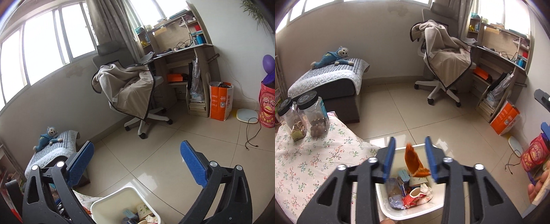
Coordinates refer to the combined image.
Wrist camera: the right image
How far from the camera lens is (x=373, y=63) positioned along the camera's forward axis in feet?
3.417

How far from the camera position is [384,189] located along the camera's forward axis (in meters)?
0.306

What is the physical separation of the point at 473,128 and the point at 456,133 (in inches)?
8.85

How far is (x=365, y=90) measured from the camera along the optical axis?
3.571ft

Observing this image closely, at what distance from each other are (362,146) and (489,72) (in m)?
1.565

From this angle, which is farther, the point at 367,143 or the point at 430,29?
the point at 430,29

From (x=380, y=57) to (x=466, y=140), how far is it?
1176 millimetres

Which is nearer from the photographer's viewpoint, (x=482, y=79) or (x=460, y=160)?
(x=460, y=160)

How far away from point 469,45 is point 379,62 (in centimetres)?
99.9

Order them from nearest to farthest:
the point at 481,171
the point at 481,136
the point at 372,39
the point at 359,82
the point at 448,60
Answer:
the point at 481,171, the point at 359,82, the point at 448,60, the point at 481,136, the point at 372,39

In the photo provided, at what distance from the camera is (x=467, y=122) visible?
908 mm

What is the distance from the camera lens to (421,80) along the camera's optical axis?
1414 mm

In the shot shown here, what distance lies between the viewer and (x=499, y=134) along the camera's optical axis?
2.661 feet

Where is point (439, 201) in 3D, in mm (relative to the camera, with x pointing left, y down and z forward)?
(-129, 390, 341)

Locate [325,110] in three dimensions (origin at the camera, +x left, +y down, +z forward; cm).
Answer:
(34.2, -1.5, 32.7)

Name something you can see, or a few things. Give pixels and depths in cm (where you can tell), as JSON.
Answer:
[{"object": "orange peel", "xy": [414, 163]}, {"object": "bed", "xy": [326, 81], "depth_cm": 43.3}, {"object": "floral cloth", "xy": [309, 160]}, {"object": "white trash bin", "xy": [385, 205]}, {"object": "draped office chair", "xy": [445, 63], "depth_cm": 70.6}]

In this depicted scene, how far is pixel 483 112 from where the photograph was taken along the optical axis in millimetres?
999

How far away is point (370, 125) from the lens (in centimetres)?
73.1
